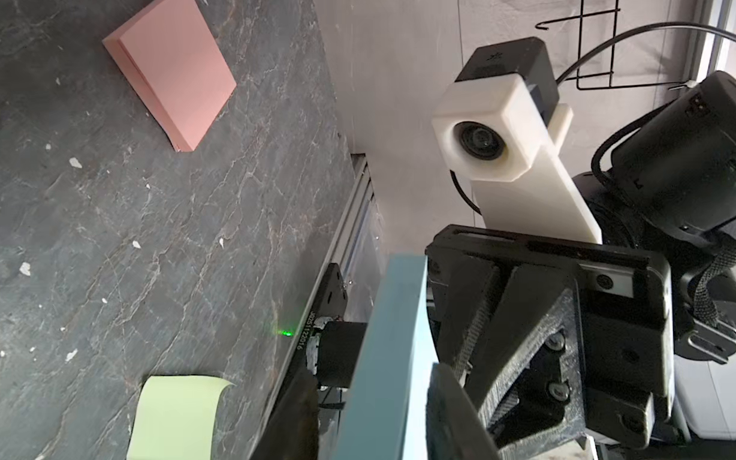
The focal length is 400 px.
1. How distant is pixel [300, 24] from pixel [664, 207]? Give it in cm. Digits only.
40
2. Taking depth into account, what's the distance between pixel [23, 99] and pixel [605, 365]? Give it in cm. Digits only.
26
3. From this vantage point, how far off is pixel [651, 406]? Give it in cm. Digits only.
15
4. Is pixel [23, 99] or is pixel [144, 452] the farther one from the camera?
pixel [144, 452]
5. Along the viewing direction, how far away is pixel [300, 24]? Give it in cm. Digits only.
44
